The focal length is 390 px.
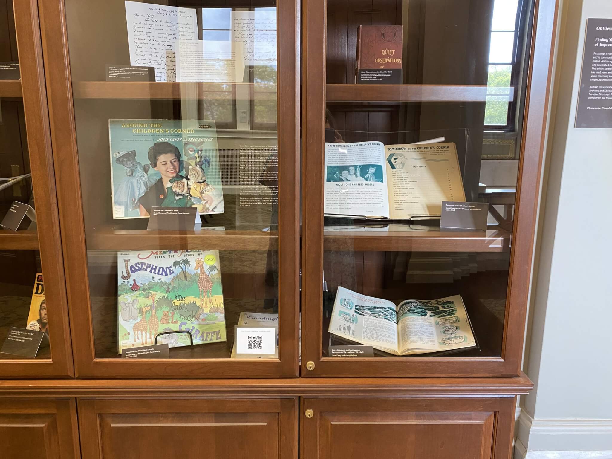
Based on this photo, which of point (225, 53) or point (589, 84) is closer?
point (225, 53)

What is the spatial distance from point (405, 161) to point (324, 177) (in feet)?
0.97

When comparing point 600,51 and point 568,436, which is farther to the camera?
point 568,436

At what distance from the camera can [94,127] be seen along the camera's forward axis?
37.9 inches

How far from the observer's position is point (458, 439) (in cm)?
102

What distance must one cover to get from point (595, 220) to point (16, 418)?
1767 millimetres

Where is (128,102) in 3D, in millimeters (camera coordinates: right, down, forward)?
(-438, -313, 965)

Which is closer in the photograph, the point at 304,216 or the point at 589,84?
the point at 304,216

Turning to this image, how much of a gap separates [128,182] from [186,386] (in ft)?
1.79

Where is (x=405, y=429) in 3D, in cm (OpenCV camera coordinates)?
(26, 52, 102)

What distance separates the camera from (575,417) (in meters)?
1.39

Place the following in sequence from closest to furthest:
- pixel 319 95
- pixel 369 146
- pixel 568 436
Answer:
1. pixel 319 95
2. pixel 369 146
3. pixel 568 436

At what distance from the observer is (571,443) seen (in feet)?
4.58

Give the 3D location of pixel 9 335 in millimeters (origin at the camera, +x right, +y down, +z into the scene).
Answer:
(-797, 285, 1051)

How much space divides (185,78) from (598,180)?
1268 millimetres

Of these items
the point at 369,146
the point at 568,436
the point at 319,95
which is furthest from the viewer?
the point at 568,436

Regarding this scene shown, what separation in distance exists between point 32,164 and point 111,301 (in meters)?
0.38

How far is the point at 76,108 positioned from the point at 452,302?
110 cm

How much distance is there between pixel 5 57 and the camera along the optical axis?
0.92 meters

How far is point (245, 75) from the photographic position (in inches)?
37.6

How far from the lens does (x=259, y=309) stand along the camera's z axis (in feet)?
3.42

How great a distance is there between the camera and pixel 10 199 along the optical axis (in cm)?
103

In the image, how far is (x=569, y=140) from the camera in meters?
1.21
